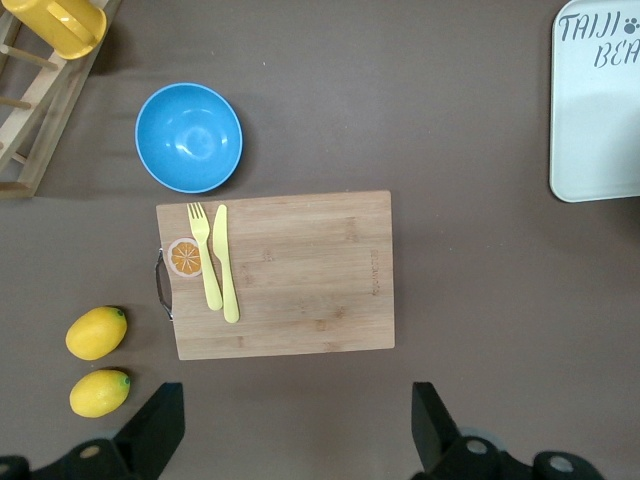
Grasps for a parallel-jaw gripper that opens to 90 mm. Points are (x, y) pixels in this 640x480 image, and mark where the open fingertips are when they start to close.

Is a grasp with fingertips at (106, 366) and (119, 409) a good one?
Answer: Yes

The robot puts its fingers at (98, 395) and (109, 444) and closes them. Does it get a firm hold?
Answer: No

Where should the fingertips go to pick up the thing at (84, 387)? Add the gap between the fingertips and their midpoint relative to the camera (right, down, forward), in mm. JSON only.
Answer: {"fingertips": [[96, 362], [110, 415]], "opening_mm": 89, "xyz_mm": [-331, 219, 578]}

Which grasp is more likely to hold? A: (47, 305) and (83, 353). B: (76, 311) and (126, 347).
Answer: B

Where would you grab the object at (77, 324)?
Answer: [[81, 307], [120, 352]]

